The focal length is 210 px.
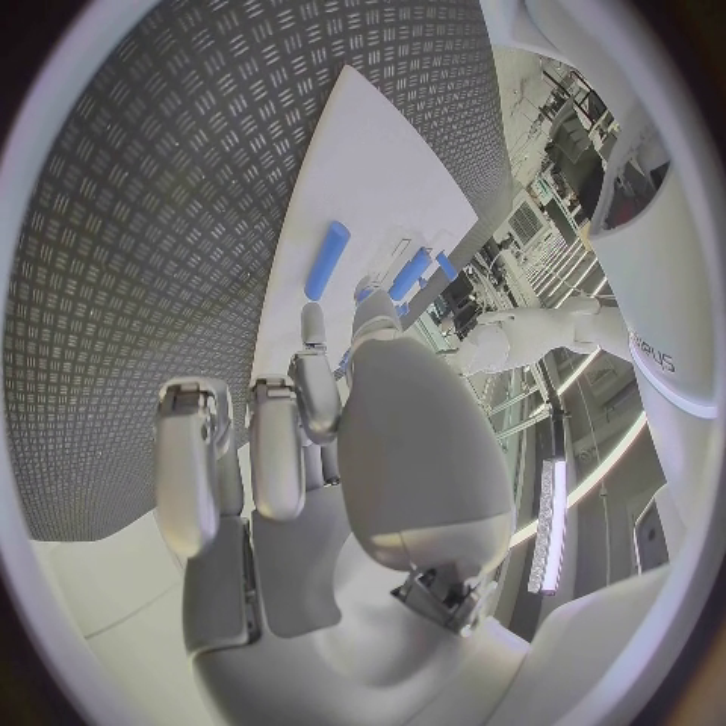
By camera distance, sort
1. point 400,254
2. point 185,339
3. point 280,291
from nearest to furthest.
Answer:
point 185,339, point 280,291, point 400,254

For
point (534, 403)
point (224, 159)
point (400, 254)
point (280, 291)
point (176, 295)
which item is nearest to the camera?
point (224, 159)

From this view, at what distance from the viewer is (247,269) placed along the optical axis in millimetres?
116

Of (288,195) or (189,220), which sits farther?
(288,195)

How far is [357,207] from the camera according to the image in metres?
0.133

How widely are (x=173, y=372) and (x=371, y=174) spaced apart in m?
0.189

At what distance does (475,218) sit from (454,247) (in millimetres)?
65

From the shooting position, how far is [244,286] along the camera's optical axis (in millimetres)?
123

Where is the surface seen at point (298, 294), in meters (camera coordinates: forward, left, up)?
(0.167, 0.050, 0.047)

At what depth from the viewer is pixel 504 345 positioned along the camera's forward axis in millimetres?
376

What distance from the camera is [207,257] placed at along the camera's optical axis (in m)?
0.089

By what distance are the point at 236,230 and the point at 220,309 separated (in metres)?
0.050

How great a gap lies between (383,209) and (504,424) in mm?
3003

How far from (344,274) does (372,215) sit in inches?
2.13

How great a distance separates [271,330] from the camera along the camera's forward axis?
177 millimetres

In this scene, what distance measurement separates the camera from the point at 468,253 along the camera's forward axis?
49.6 centimetres

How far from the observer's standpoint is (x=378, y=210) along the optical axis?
0.489 feet

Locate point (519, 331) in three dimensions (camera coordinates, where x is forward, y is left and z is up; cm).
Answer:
(37.7, -37.2, 5.6)

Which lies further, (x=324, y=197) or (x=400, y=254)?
(x=400, y=254)

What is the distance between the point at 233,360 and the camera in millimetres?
171

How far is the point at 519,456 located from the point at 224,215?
313.0cm

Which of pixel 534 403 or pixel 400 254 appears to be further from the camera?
pixel 534 403

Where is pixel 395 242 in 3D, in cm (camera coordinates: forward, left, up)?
(20.0, -4.1, 10.2)
